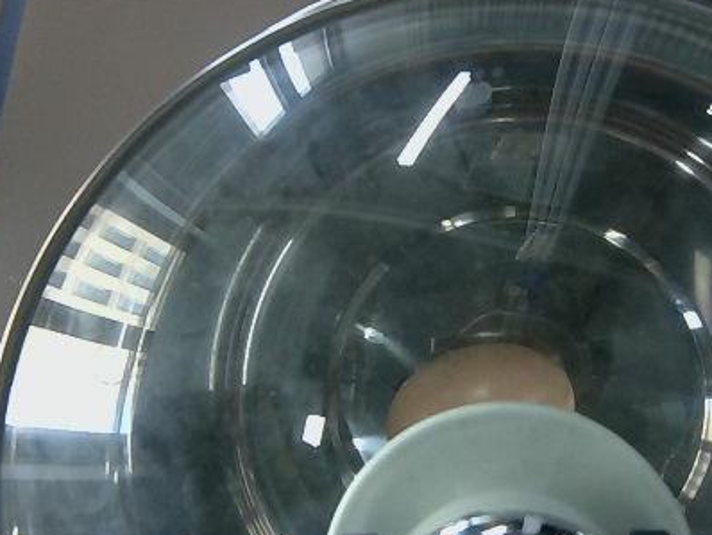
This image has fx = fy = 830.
<question>Depth-wise, which is further back, the spot at pixel [68, 142] or the spot at pixel [235, 303]?</question>
<answer>The farther one is the spot at pixel [68, 142].</answer>
<question>Which is at less depth: the spot at pixel [360, 108] or the spot at pixel [126, 102]?</question>
<answer>The spot at pixel [360, 108] is nearer the lens.</answer>
<question>i need the depth for the spot at pixel [333, 34]
A rough figure will do.</question>
<answer>Close to 19 centimetres.</answer>
<question>The spot at pixel [97, 240] or the spot at pixel [367, 523], which one's closer?</question>
<answer>The spot at pixel [367, 523], it seems.</answer>
<question>Based on this photo, what's the distance between the spot at pixel [333, 34] and the spot at pixel [235, 303]? A rough figure will do.</question>
<answer>Looks like 8 centimetres.</answer>
